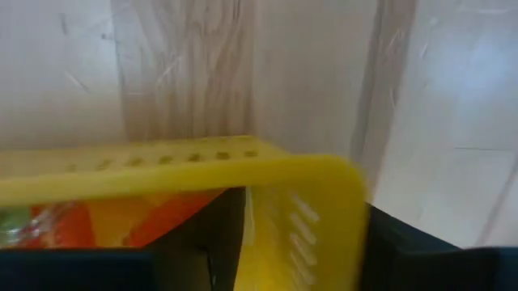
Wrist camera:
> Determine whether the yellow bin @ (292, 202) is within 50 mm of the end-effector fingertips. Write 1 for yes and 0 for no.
1
